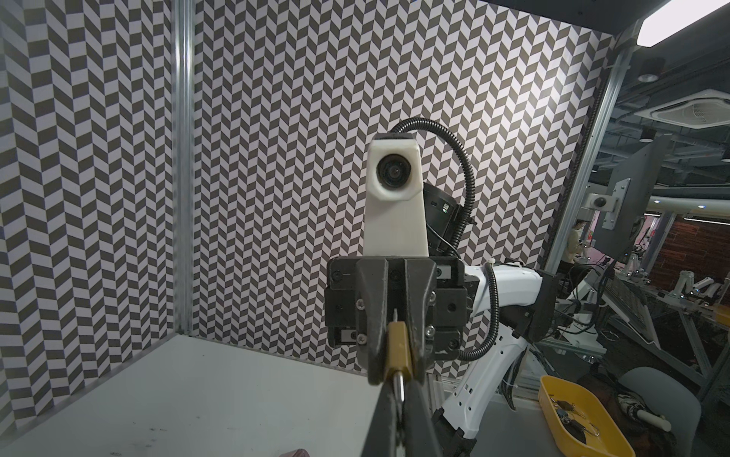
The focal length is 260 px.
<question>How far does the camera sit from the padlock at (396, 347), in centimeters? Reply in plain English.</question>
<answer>Depth: 10.4 cm.</answer>
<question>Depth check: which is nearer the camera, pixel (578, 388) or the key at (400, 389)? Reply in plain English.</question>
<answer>That's the key at (400, 389).</answer>
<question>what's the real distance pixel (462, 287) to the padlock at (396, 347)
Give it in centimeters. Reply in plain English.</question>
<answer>Straight line: 9.7 cm.</answer>
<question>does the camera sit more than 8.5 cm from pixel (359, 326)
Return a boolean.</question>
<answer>true</answer>
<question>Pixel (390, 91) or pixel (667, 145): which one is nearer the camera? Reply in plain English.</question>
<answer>I'd say pixel (667, 145).</answer>
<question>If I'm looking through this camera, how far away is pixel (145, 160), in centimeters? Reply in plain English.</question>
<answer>Around 58.3 cm.</answer>
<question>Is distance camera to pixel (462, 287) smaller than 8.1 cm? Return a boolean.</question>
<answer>false</answer>
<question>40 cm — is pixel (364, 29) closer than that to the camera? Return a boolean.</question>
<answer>false</answer>
